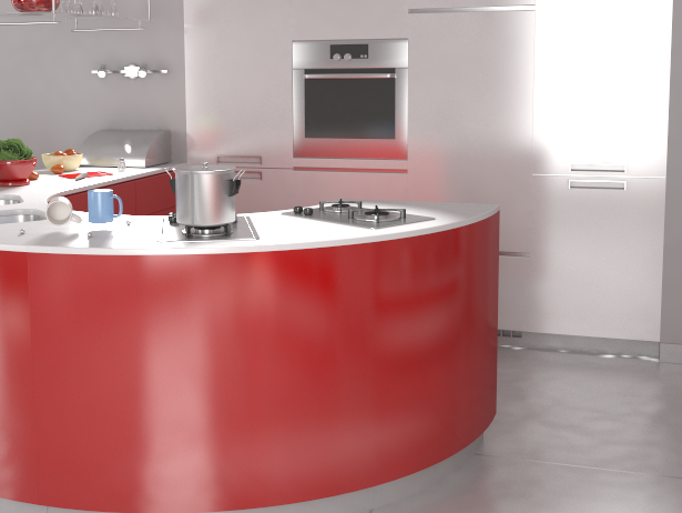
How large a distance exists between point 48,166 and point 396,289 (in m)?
2.43

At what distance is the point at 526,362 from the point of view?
4708 millimetres

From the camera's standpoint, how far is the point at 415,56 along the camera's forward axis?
15.7 ft

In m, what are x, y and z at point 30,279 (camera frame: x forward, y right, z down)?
(2.81, -0.90, 0.07)

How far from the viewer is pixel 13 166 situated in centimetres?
414

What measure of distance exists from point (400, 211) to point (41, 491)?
1.41 meters

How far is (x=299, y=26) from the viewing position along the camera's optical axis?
4.91 metres

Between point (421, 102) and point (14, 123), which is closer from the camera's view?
point (421, 102)

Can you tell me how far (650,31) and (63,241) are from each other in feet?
9.56

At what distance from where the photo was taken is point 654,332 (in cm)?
473

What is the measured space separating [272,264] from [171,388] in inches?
18.0

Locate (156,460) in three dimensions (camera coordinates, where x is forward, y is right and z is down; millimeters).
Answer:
(2867, -534, 589)

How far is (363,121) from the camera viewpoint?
492cm

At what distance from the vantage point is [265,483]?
2935mm

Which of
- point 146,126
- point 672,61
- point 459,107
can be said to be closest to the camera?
point 672,61

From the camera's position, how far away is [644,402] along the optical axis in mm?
4173

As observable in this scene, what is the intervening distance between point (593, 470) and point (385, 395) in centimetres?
89

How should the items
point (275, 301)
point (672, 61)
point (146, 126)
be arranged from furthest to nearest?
point (146, 126) → point (672, 61) → point (275, 301)

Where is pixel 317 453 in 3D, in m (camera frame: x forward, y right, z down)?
(2.98, -0.07, 0.59)

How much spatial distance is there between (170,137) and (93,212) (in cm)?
223

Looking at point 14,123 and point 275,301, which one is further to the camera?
point 14,123

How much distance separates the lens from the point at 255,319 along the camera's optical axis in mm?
2836

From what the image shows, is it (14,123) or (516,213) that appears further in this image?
(14,123)
